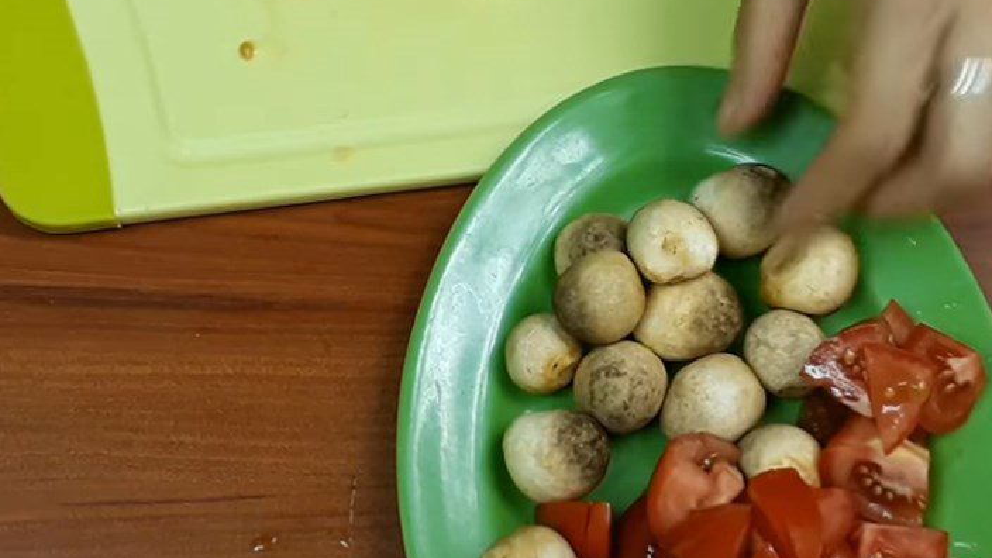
Prompt: Could you tell me the width of the tomato wedge at (878, 474) (mm)?
Response: 32 mm

Prompt: i need the depth for the chopped tomato piece at (788, 519)
Report lengths in mm.
Response: 557 mm

Prompt: What's the distance from my viewpoint to the tomato wedge at (878, 474) (mm)?
Response: 576 mm

Prompt: I'm wondering how far the chopped tomato piece at (788, 519) is from the tomato wedge at (878, 474). Report lengths in mm.
Response: 34 mm

